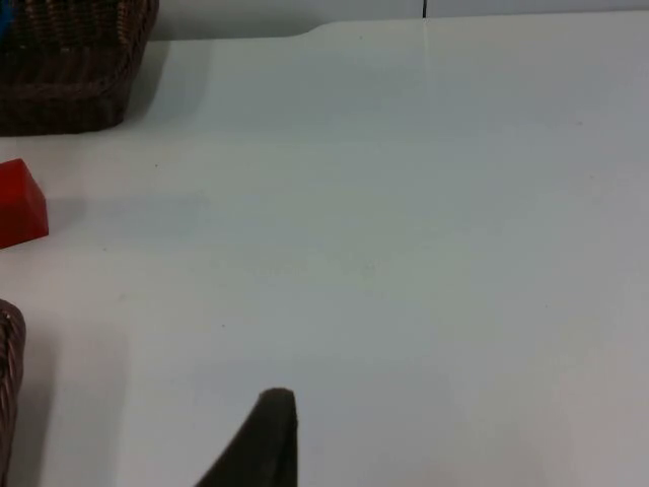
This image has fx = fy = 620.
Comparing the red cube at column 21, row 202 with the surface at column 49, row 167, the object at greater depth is the surface at column 49, row 167.
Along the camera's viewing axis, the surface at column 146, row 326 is 47.0 centimeters out.
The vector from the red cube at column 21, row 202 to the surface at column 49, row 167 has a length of 10.1 centimeters.
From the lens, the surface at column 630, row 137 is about 57.7 centimeters away.
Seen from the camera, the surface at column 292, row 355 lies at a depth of 44.6 centimeters.
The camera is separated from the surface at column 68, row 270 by 50.9 centimeters.
